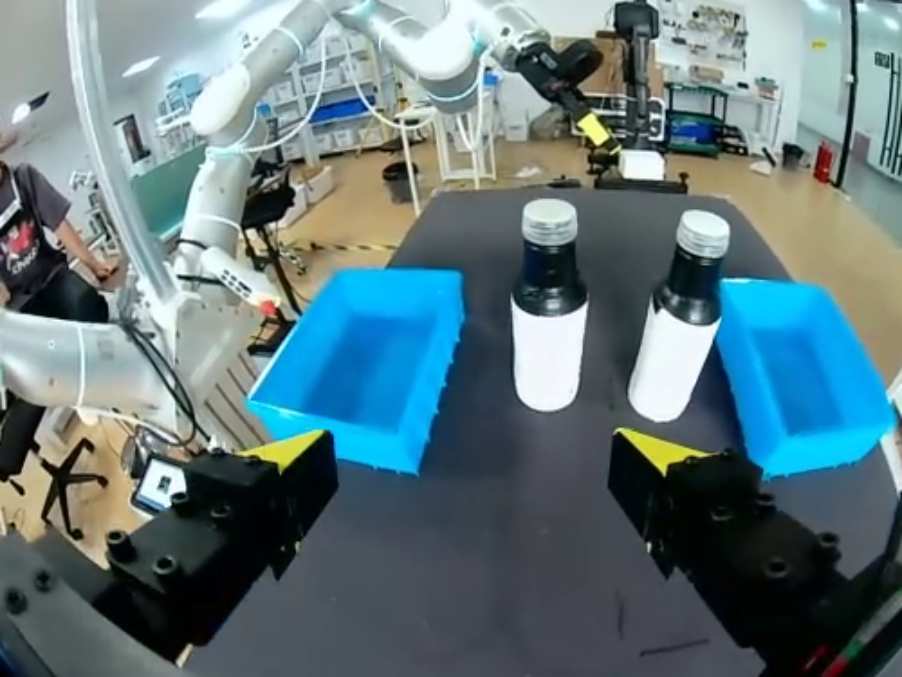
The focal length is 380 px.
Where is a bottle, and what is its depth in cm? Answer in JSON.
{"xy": [681, 327], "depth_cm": 26.8}
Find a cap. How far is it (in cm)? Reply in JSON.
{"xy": [549, 219], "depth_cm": 25.8}
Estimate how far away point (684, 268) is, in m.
0.256
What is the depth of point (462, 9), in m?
0.478
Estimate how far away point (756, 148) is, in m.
3.357
